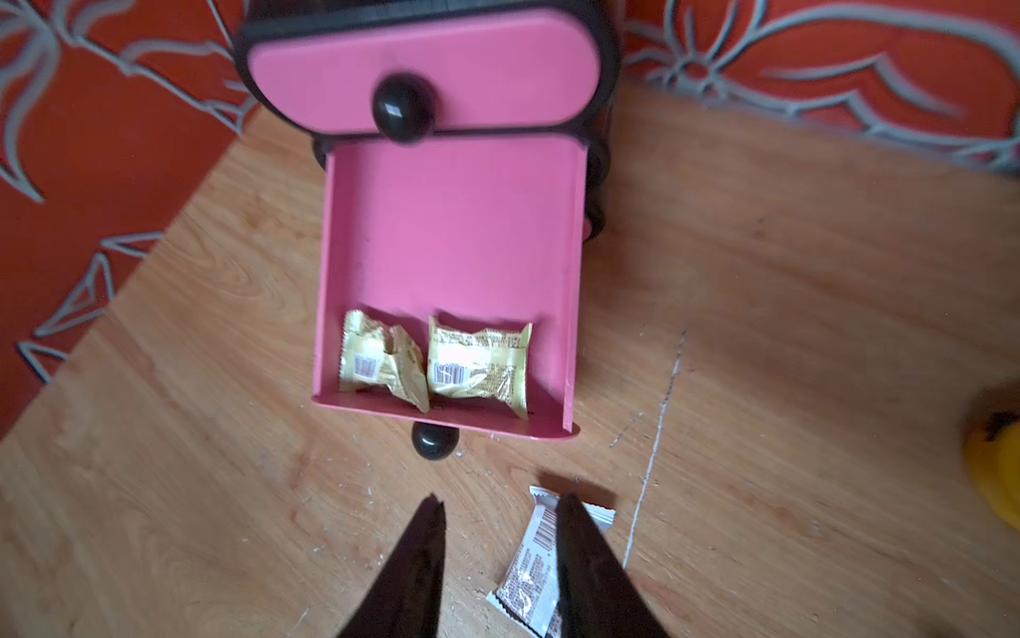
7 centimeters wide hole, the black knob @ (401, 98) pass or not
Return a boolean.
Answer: true
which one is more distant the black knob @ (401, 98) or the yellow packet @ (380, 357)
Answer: The yellow packet is the farther one.
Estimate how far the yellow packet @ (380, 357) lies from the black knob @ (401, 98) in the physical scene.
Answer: approx 0.145 meters
